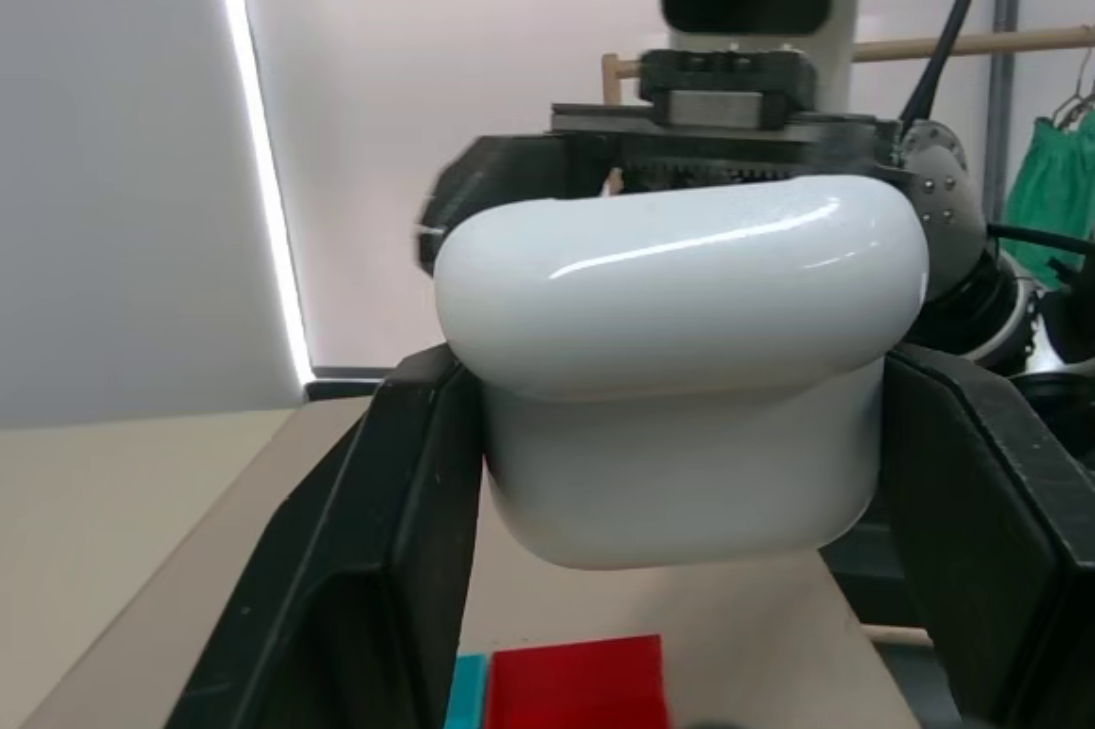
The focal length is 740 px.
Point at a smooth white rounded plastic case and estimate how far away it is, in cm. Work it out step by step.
Pixel: (675, 349)
Edges: (485, 392), (881, 358)
Apparent span = sqrt((881 - 485)^2 + (392 - 358)^2) = 397 px
Real span: about 4.5 cm
Distance = focal length * real span / apparent span = 740 * 4.5 / 397 = 8.4 cm
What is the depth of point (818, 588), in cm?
37.0
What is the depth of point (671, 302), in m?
0.074
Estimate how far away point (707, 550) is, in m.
0.097
